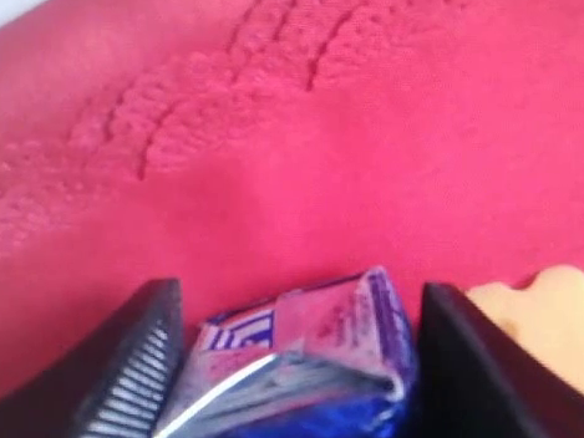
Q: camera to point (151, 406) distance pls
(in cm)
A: 10.1 cm
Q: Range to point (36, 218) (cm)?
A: 12.3 cm
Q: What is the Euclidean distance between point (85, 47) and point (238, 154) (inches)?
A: 1.4 in
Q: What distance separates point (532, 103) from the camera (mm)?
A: 120 mm
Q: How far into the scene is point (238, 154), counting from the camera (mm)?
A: 122 mm
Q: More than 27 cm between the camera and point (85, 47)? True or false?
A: false
